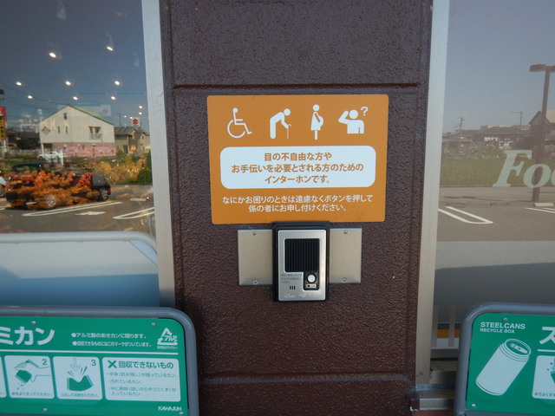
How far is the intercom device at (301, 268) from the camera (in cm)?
66.3
